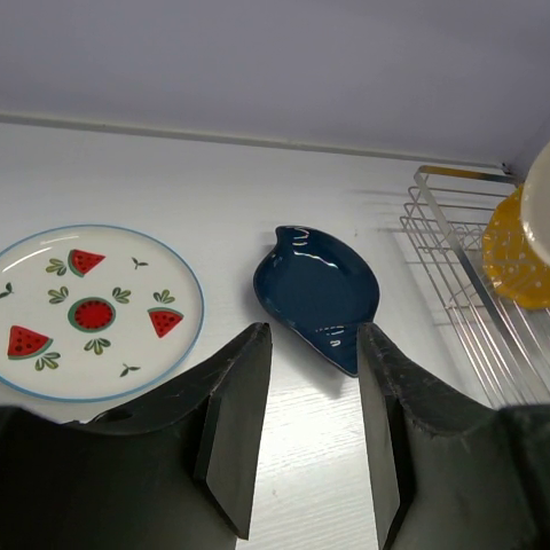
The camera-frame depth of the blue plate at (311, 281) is 0.546 meters.
